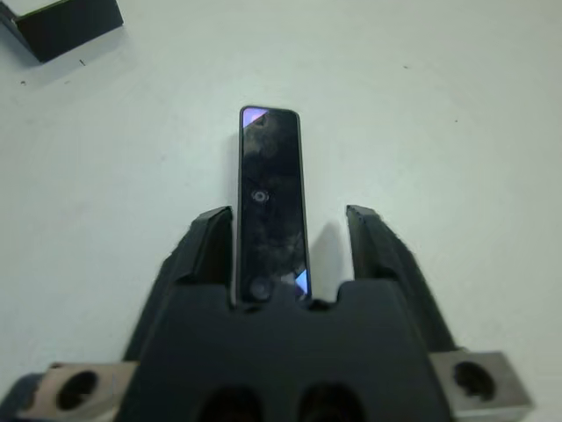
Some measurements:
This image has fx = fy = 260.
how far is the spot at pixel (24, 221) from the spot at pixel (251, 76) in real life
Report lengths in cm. 12.3
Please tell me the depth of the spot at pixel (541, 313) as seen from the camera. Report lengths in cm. 12.3
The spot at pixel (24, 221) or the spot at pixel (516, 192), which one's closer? spot at pixel (24, 221)
